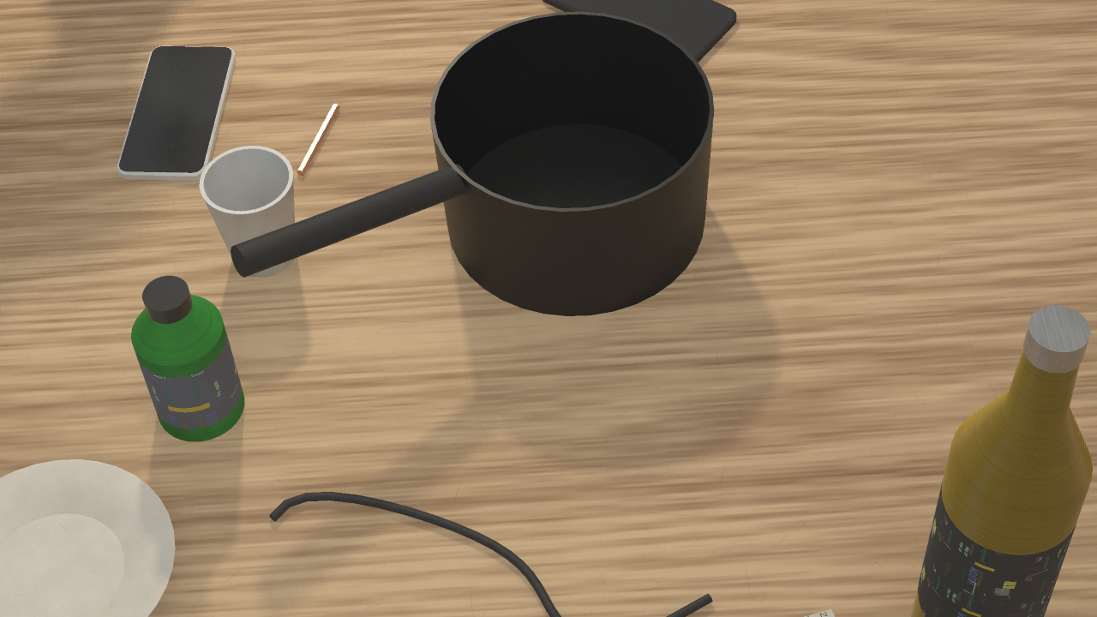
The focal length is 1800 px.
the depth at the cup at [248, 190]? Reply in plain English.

The camera sees the cup at [248, 190] at a depth of 1325 mm.

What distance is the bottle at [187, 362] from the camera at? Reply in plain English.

In camera coordinates, the bottle at [187, 362] has a depth of 1170 mm.

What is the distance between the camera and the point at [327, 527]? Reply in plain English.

From the viewpoint of this photo, the point at [327, 527] is 1188 mm away.

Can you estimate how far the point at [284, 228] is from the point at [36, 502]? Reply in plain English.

The actual distance between the point at [36, 502] and the point at [284, 228] is close to 250 mm.

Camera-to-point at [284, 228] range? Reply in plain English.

The range from the camera to the point at [284, 228] is 1172 mm.

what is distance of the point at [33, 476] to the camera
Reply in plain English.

Seen from the camera, the point at [33, 476] lies at a depth of 1205 mm.

